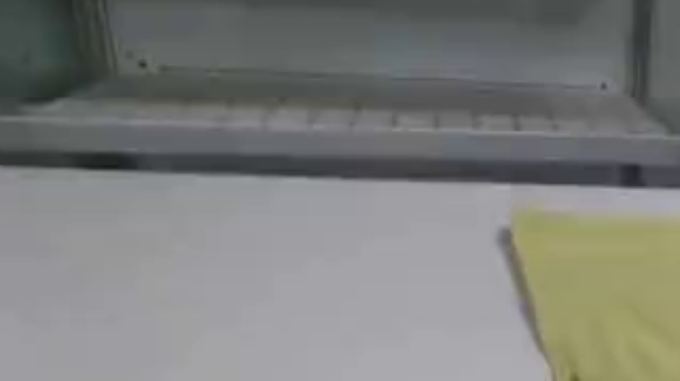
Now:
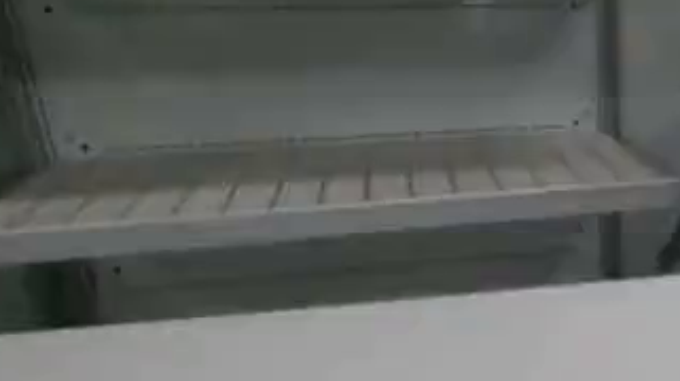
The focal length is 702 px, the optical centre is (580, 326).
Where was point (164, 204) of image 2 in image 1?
[209, 114]
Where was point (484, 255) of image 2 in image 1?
hidden
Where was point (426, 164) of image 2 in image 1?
[456, 106]
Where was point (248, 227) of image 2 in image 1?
[283, 140]
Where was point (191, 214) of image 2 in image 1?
[236, 123]
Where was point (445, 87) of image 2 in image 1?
[483, 40]
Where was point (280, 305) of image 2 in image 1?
hidden
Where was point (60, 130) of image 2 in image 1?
[123, 45]
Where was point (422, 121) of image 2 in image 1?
[458, 71]
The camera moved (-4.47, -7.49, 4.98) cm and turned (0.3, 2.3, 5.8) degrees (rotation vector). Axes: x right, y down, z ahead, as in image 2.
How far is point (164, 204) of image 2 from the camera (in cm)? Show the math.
In image 1: (209, 114)
Lens distortion: small
Without the rotation = (209, 114) rotated by (-0.3, -2.3, -5.8) degrees = (153, 154)
Parallax in y = 154 − 204 = -50 px
Pixels from centre = 154 − 326 = -172 px
Depth = (focal length × move down − pixels from centre × move ahead) ÷ parallax = (702 × (-7.49) − (-172) × 4.98) ÷ (-50) = (-5257.98 − (-856.56)) ÷ (-50) = -4401.42 ÷ (-50) = 88.0 cm
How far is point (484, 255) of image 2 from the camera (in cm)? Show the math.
In image 1: hidden, so can't triangulate
Depth by eye ≈ 130.0 cm
